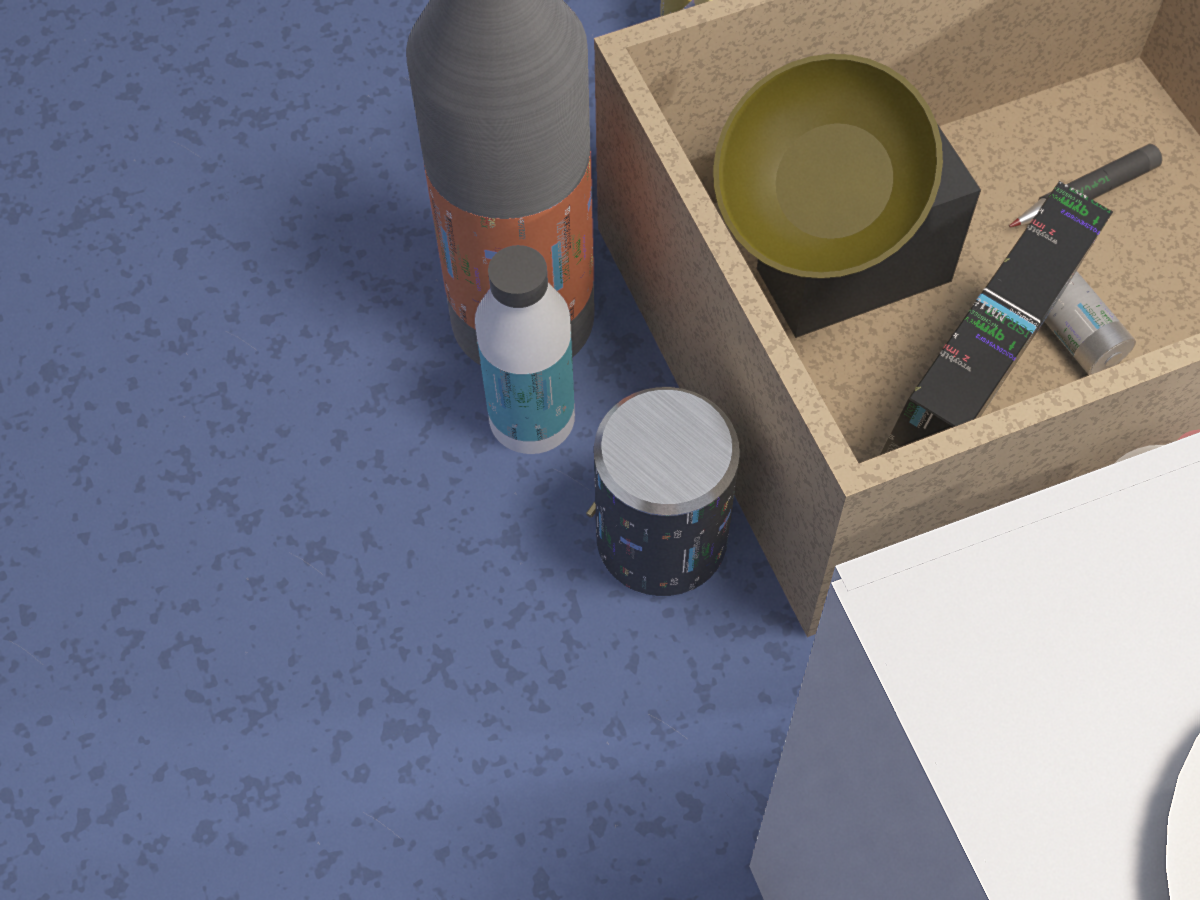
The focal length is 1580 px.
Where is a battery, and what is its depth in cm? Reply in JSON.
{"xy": [1089, 328], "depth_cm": 92.0}
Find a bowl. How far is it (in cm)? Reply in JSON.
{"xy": [828, 165], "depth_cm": 87.9}
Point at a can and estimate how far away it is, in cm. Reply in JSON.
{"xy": [664, 490], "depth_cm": 78.7}
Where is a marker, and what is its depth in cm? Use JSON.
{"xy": [1105, 177], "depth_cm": 99.2}
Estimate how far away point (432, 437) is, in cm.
92.9
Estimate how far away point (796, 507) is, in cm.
79.9
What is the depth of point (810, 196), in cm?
88.0
